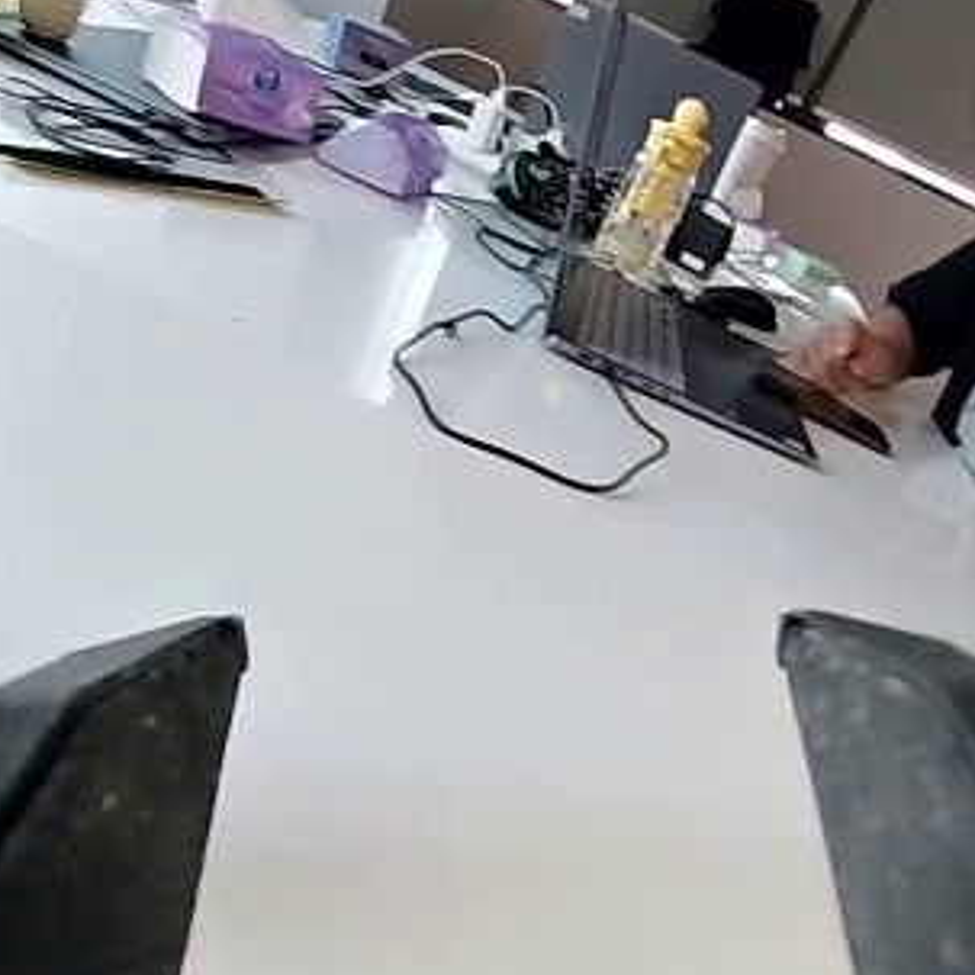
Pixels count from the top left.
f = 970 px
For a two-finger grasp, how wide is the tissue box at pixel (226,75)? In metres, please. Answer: 0.066 m.
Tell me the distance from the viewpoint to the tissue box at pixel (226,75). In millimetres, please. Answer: 758 mm.
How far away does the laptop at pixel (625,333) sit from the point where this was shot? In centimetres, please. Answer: 77.8 cm.
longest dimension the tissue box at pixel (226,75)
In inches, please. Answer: 5.4 in.
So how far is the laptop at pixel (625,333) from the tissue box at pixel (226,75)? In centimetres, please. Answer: 36.6 cm.
